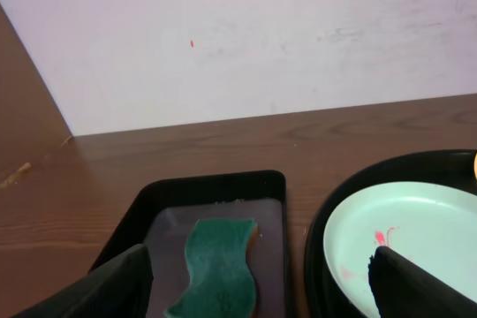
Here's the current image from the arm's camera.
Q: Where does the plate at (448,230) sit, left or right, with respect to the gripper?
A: Right.
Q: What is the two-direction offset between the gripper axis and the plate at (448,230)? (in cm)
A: Right by 18.9 cm, down by 11.7 cm.
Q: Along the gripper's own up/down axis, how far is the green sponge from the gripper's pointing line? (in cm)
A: Down by 13.3 cm.
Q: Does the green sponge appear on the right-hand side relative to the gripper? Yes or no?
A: No.
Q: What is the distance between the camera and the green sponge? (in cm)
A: About 23.9 cm.
